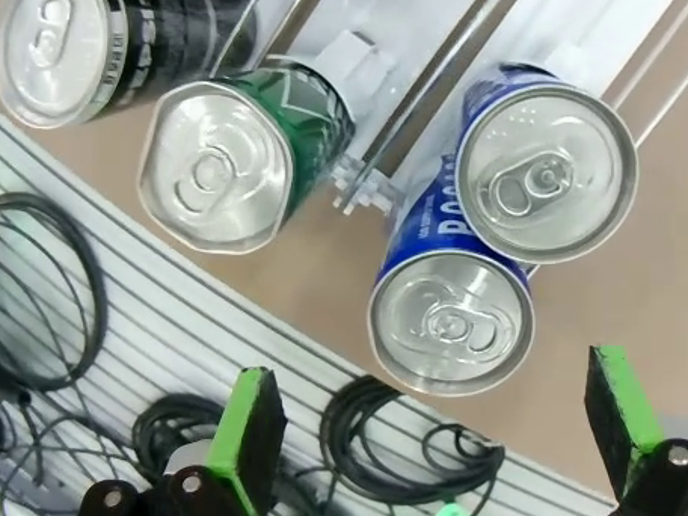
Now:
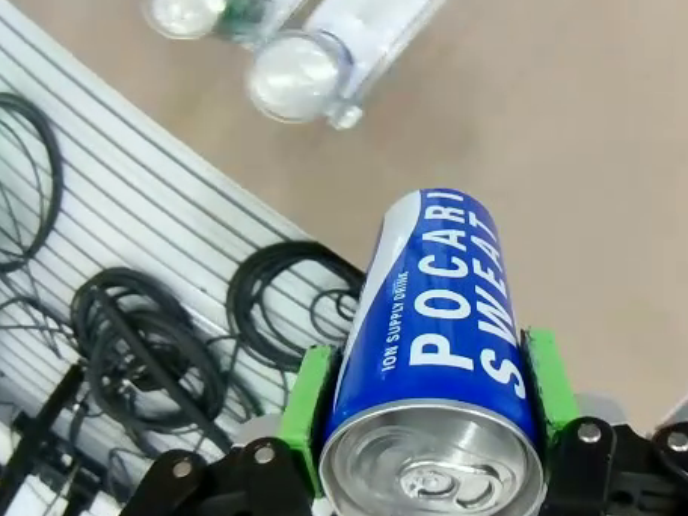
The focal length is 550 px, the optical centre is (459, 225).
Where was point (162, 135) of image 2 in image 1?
hidden
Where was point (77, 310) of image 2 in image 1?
[140, 434]
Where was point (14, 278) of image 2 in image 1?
[63, 395]
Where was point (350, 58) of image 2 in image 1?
hidden
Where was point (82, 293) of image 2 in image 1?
[143, 421]
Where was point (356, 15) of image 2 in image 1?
hidden
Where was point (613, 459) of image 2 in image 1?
on the gripper
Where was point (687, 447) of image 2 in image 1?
on the gripper
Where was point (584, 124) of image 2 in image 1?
out of view
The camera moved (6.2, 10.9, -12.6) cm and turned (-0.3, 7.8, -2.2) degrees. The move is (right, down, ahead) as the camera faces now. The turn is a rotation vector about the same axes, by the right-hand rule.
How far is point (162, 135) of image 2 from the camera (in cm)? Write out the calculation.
In image 1: hidden, so can't triangulate
Depth ≈ 54.7 cm
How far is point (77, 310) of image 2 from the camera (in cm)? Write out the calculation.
In image 1: (140, 434)
Lens distortion: too large to triangulate
Depth ≈ 57.5 cm
